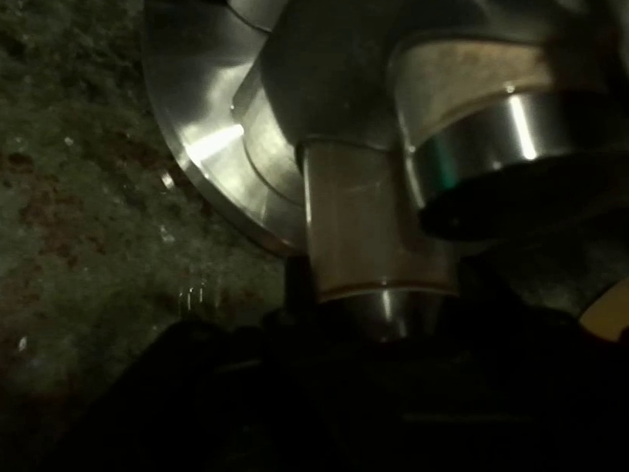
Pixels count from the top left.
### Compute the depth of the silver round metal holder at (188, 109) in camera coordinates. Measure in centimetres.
21.8 centimeters

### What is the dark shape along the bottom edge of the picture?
It appears to be the black gripper that the camera is attached to.

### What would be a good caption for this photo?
A black gripper reaches toward clear containers with shiny metal ends on a round silver stand in dim light.

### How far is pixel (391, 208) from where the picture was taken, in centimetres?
15.5 centimeters

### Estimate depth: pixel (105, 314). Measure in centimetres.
20.6 centimeters

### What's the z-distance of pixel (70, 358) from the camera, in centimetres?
19.8 centimeters

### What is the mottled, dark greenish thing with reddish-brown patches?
It is a speckled, stone-like surface, such as a countertop.

